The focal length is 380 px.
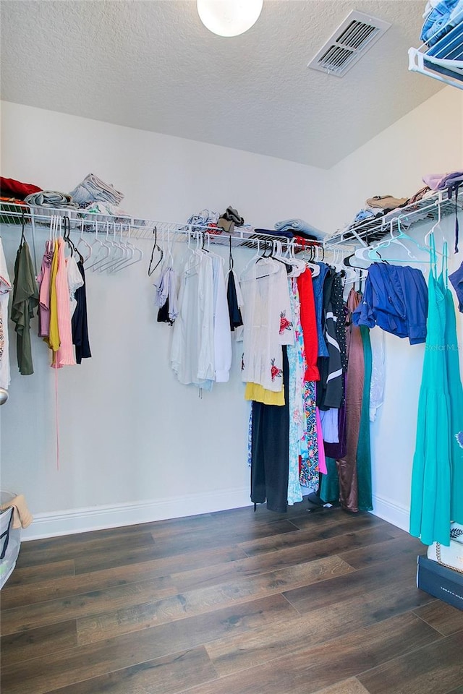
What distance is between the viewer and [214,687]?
4.26ft

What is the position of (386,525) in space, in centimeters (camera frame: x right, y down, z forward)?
(101, 116, 244)

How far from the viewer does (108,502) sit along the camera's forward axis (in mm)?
2447

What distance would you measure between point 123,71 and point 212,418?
215 centimetres

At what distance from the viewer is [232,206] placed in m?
2.78

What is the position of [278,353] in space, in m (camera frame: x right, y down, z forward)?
(0.27, 0.03, 2.13)

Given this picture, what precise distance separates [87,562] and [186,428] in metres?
0.96

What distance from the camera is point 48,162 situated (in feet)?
7.66

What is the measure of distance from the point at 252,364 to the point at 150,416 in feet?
2.69

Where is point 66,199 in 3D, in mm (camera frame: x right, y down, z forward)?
(-883, -787, 2014)

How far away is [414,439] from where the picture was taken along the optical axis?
2385 millimetres

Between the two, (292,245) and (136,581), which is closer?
(136,581)

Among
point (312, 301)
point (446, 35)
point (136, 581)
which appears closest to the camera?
point (446, 35)

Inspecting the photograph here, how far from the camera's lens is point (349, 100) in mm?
2254

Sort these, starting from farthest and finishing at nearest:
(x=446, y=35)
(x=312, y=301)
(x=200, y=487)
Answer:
(x=200, y=487) > (x=312, y=301) > (x=446, y=35)

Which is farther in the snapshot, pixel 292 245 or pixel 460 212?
pixel 292 245

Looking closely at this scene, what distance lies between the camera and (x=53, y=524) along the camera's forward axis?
232cm

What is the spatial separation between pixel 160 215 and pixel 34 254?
0.84 meters

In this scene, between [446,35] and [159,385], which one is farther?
[159,385]

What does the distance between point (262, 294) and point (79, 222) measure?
1.15 metres

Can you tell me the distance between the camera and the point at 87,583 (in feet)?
6.12

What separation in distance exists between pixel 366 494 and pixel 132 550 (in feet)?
5.16

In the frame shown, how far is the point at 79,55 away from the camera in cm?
191
